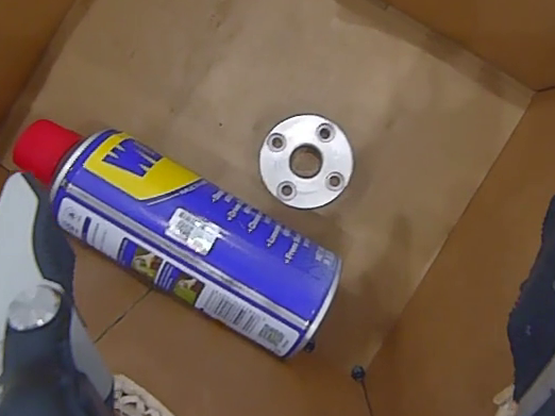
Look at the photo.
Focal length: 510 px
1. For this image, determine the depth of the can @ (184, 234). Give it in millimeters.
approximately 263 mm
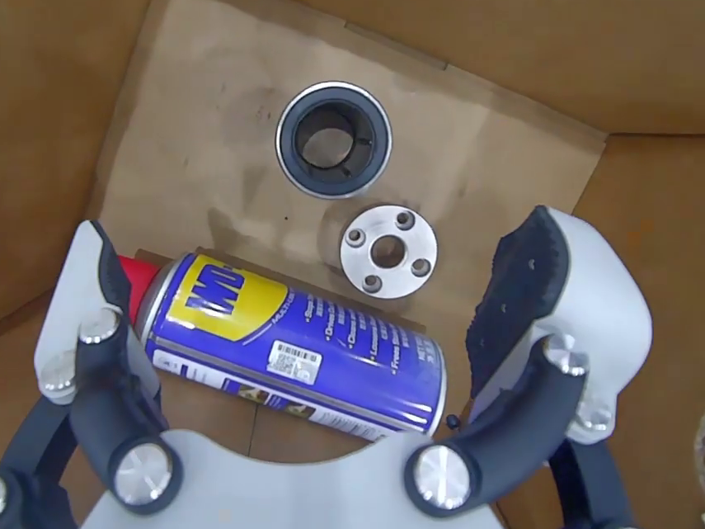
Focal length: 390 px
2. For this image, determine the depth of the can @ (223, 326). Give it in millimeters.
approximately 195 mm
